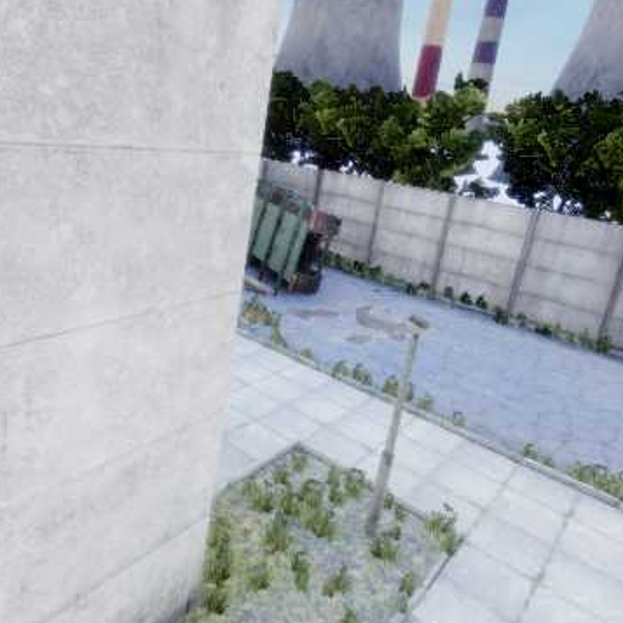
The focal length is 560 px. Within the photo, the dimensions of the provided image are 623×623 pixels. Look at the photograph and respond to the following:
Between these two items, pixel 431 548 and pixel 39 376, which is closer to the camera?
pixel 39 376

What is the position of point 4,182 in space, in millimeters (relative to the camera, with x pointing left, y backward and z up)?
(1908, -3141, 800)

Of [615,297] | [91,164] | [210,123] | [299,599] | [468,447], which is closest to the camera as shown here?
[91,164]

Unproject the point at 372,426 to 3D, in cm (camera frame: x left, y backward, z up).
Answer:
(-109, -1175, -223)

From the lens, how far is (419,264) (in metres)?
22.4

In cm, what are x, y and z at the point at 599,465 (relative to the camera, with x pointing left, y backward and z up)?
(-489, -1116, -261)

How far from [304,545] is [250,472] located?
5.11 feet

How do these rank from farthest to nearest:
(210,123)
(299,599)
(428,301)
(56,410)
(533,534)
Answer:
(428,301) → (533,534) → (299,599) → (210,123) → (56,410)

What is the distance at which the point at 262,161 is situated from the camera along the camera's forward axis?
988 inches

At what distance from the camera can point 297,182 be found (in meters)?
24.4

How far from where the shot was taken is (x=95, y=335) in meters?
4.17

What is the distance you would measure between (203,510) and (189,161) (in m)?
3.92

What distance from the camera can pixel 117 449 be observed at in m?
4.81

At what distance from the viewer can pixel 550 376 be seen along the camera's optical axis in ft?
53.3

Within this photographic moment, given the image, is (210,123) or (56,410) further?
(210,123)

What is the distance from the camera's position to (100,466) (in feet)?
15.4

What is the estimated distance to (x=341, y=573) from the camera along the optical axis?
7.46 meters

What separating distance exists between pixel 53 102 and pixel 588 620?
8.82 metres

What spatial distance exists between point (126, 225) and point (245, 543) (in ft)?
17.9

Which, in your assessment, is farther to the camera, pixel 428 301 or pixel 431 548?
pixel 428 301

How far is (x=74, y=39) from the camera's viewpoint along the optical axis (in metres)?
3.21

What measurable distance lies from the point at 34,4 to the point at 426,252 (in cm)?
2007

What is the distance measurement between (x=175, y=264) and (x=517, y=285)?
705 inches
